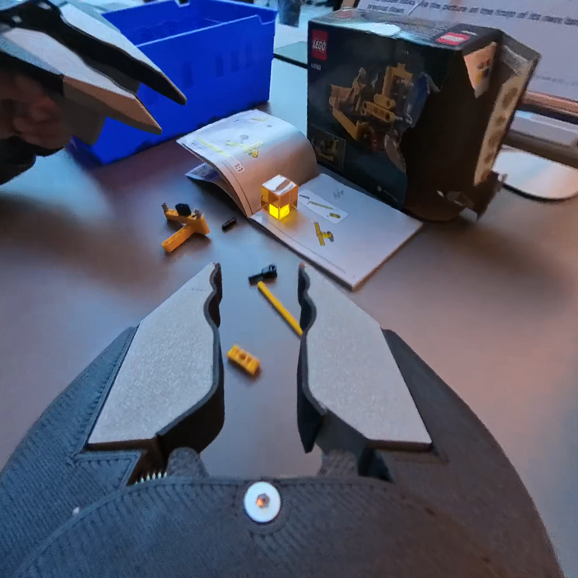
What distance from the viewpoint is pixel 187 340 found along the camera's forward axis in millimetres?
86

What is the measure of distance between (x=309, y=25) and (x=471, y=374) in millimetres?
301

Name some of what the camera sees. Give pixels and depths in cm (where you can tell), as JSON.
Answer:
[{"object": "yellow axle", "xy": [279, 305], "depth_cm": 21.9}, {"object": "small yellow beam assembly", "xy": [188, 224], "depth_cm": 26.7}, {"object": "orange clear cube", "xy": [279, 198]}, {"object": "open instruction booklet", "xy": [329, 230], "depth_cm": 27.3}, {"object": "small yellow plate", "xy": [244, 359], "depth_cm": 18.8}]

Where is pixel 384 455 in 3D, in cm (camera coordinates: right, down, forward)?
(1.9, 3.4, 6.2)

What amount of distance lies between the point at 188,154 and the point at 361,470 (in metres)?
0.390

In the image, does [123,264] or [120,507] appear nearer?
[120,507]

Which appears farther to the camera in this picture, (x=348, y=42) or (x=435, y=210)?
(x=435, y=210)

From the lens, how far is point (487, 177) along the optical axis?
0.251 metres

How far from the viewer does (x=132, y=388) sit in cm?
7.0

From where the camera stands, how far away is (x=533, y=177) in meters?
0.328

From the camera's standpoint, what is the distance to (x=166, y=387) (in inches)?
2.80

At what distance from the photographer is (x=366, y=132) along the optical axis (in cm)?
28.0

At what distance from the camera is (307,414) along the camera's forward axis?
0.073 metres

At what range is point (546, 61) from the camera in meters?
0.247

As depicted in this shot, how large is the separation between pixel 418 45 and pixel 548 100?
0.114 metres

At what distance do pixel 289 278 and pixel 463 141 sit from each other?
158mm

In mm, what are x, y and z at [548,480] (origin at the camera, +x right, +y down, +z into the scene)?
(127, 95, 161)

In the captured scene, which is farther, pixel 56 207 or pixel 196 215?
pixel 56 207
